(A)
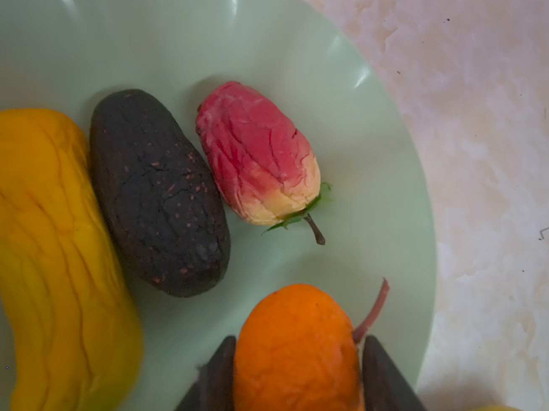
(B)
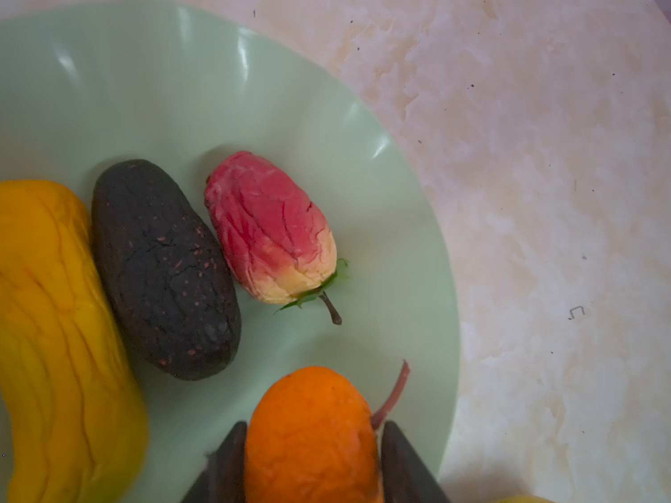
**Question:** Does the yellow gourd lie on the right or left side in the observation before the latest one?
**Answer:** Left

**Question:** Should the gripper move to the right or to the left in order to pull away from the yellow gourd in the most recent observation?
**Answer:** Right

